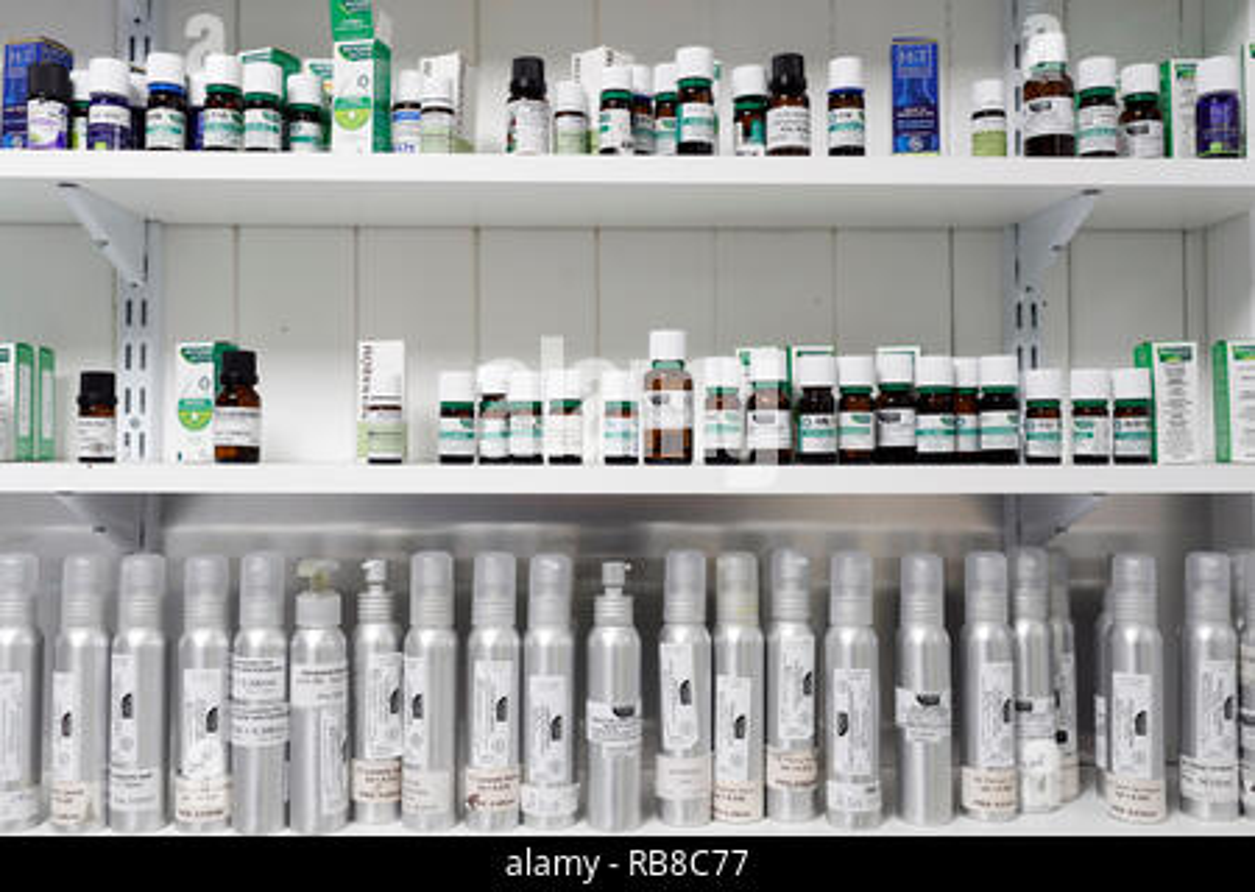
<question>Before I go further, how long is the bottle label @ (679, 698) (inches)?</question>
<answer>2.8</answer>
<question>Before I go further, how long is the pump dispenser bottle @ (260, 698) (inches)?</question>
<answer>7.4</answer>
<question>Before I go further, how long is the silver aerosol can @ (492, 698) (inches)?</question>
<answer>7.3</answer>
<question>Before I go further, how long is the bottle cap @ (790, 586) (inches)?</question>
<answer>1.9</answer>
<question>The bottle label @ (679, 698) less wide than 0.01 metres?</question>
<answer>Nope.</answer>
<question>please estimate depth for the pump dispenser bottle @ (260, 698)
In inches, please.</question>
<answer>44.8</answer>
